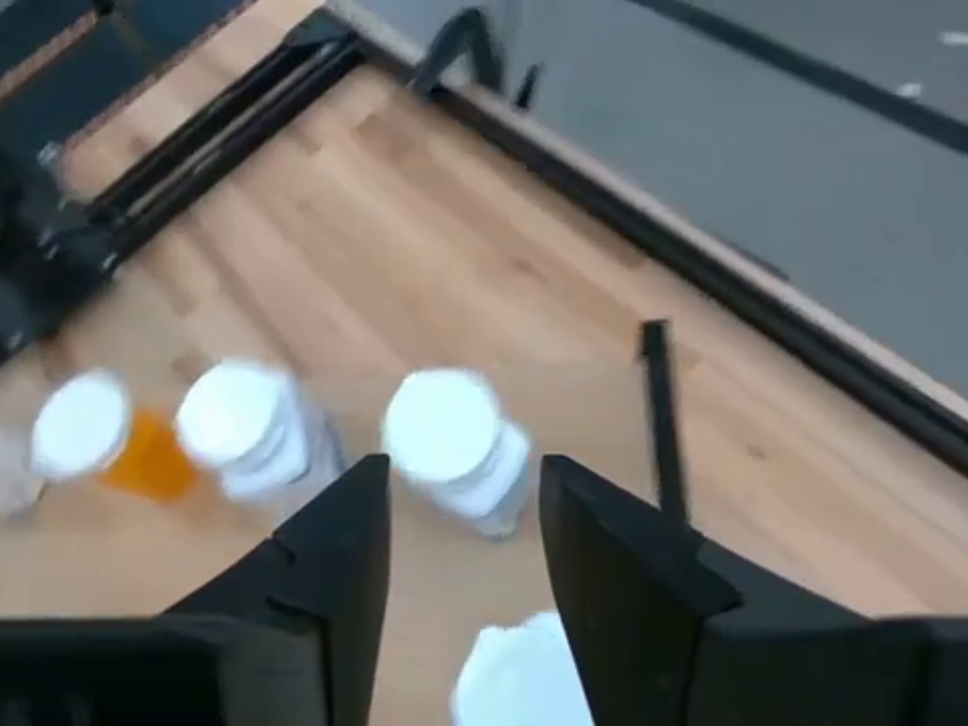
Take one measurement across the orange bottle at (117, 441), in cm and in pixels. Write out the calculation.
Real span ~ 4.2 cm
Edge pixels: (109, 484), (128, 391)
Span in the image = sqrt((128 - 109)**2 + (484 - 391)**2) = 95 px
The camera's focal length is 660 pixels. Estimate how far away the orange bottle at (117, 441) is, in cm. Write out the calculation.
Distance from the camera = focal length * real span / span in the image = 660 * 4.2 / 95 = 29.2 cm
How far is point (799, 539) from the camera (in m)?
0.377
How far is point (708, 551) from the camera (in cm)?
7.1
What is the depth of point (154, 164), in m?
0.631
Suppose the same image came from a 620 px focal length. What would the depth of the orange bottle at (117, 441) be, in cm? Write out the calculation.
Distance from the camera = focal length * real span / span in the image = 620 * 4.2 / 95 = 27.4 cm
